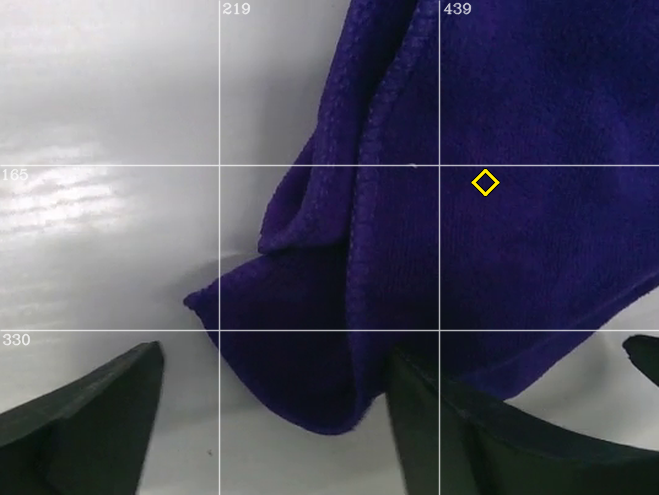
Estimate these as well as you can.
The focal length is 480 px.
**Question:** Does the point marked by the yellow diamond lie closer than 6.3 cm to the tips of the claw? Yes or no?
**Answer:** No

